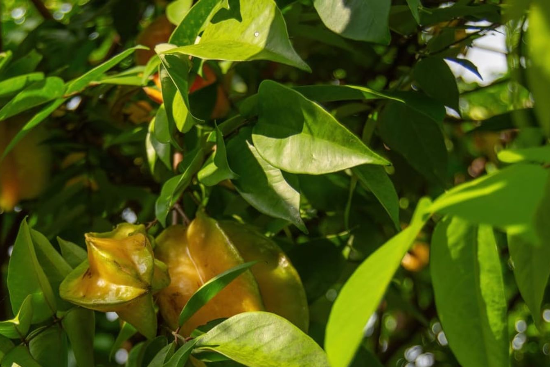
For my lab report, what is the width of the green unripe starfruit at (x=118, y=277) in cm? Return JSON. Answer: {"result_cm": 5.9}
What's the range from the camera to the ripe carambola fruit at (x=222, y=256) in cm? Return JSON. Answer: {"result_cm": 61.7}
